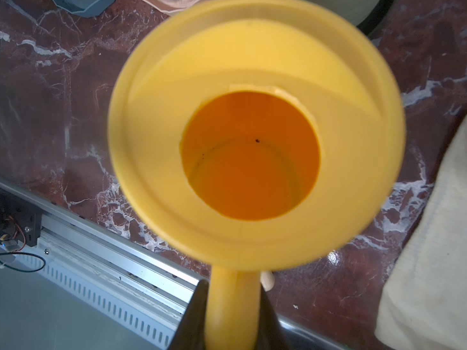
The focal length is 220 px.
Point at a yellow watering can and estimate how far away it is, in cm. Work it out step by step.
Position in the image: (249, 91)
Endpoints: (161, 236), (351, 25)
Size in the image = sqrt((351 - 161)**2 + (236 - 25)**2) = 284 px
True size ~ 8.8 cm
Distance = focal length * true size / size in the image = 220 * 8.8 / 284 = 6.8 cm
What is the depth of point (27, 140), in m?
0.378
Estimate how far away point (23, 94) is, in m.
0.369
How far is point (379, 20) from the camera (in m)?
0.191
